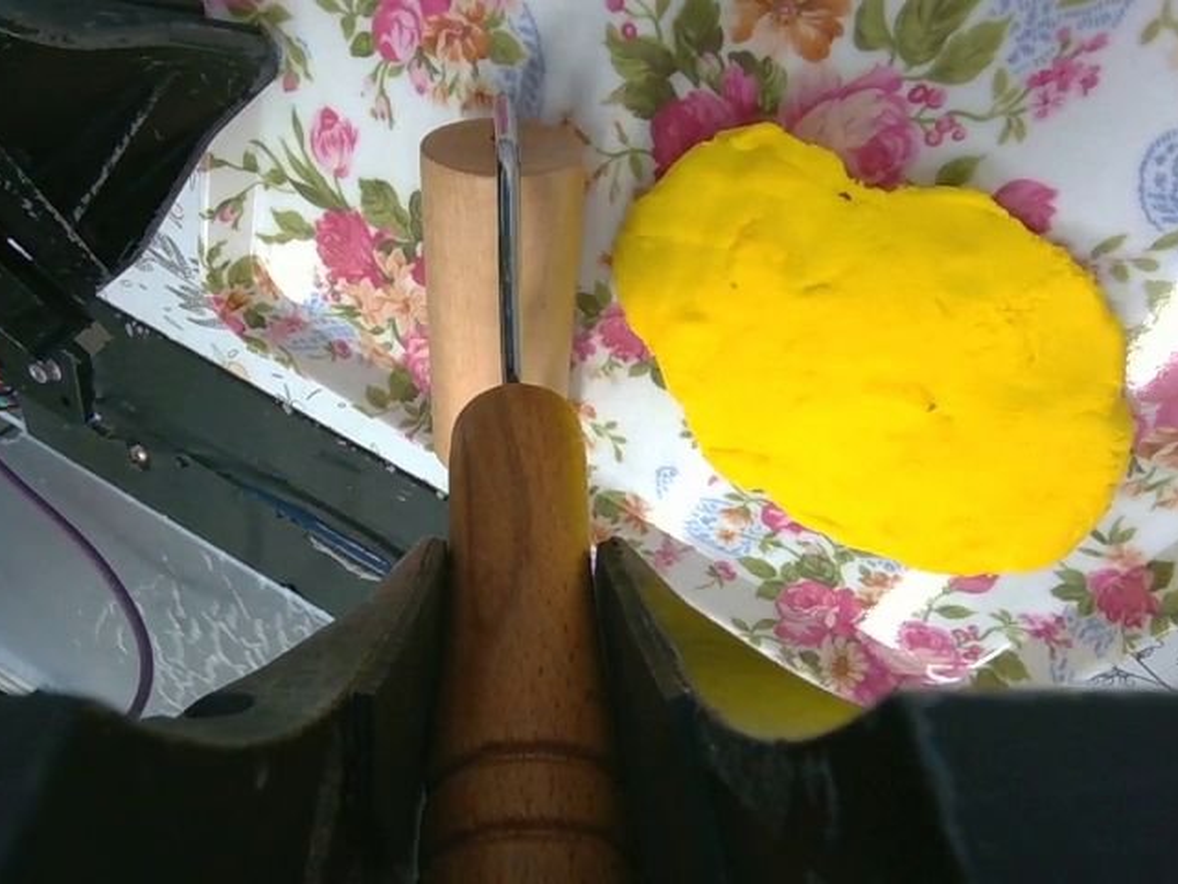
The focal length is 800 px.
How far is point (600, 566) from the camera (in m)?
0.12
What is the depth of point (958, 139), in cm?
16.8
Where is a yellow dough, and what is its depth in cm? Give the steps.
Pixel: (882, 339)
Opposite edges: (613, 269), (1130, 441)
Apparent size = sqrt((1130 - 613)^2 + (441 - 269)^2) = 545 px
Real size ≈ 13.0 cm
Depth = focal length * real size / apparent size = 800 * 13.0 / 545 = 19.1 cm
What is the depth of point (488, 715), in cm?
10.7
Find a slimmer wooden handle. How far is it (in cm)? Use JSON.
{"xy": [525, 824], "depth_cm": 9.7}
